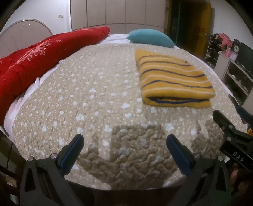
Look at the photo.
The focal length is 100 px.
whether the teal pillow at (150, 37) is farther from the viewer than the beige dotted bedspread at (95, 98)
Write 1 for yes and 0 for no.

1

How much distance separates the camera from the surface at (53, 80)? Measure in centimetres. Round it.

31 centimetres

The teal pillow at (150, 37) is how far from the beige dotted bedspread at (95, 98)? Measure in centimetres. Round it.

81 centimetres

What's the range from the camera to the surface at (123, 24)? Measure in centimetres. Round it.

165 centimetres

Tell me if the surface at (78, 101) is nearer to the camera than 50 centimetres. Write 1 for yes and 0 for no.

1

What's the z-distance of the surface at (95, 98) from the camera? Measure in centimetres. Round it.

23 centimetres

